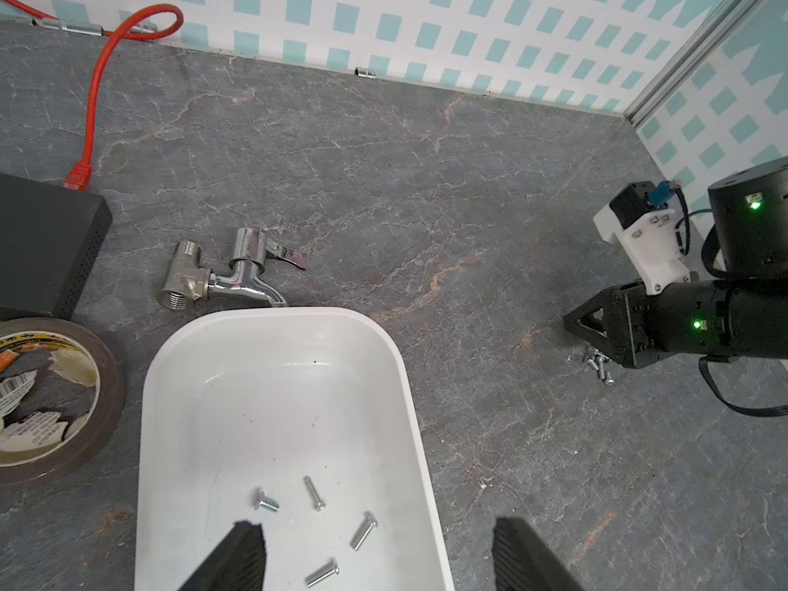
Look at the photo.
How far is the metal tap fitting seen at <238, 276> laterally from where the fingertips are, in cm?
11.0cm left

Measure how far the white storage box seen at <272, 382> is from the gripper's fingertips. Use cm.
Approx. 21.9cm

Would moving the gripper 20cm in its pointing direction leave it still before the tape roll seen at <18, 400>? (Y/N)
N

